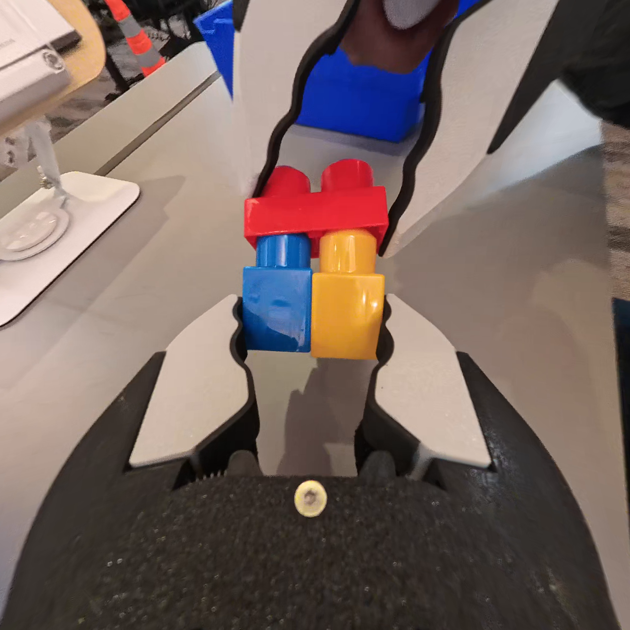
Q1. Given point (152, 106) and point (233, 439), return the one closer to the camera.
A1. Point (233, 439) is closest.

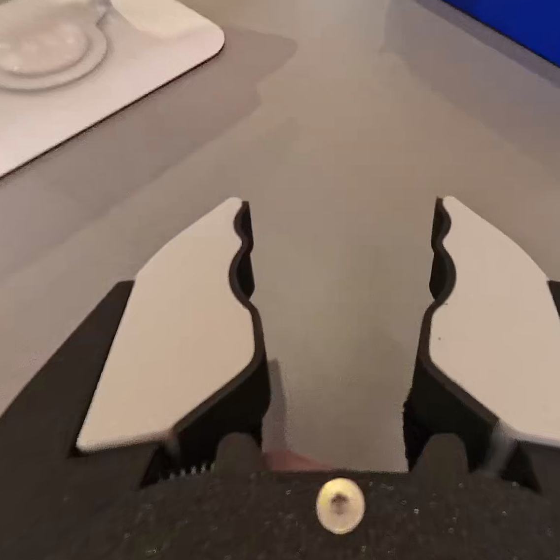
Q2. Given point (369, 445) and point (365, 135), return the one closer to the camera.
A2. Point (369, 445) is closest.

